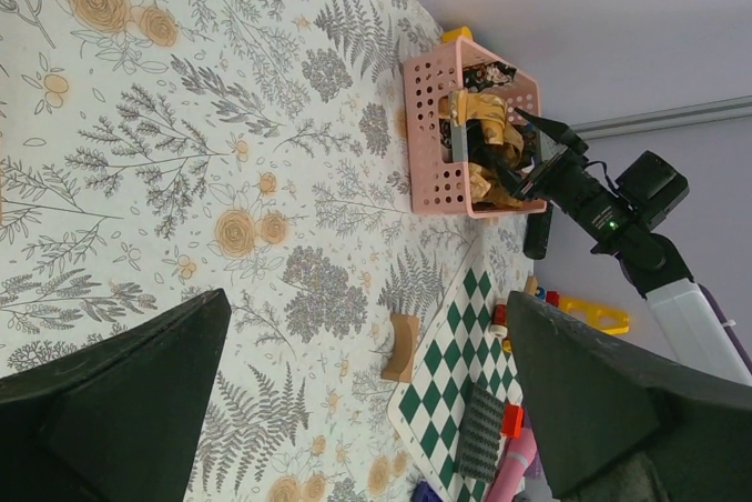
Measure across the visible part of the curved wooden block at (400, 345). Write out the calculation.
True size ~ 7.4 cm
Edge pixels: (395, 380), (406, 315)
Apparent size = sqrt((406 - 395)**2 + (380 - 315)**2) = 66 px
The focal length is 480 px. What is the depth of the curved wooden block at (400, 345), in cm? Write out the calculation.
Depth = focal length * true size / apparent size = 480 * 7.4 / 66 = 53.8 cm
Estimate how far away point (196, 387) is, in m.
0.123
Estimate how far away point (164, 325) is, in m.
0.108
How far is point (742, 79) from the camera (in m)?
0.762
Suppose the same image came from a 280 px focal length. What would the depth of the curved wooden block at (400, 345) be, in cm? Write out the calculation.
Depth = focal length * true size / apparent size = 280 * 7.4 / 66 = 31.4 cm
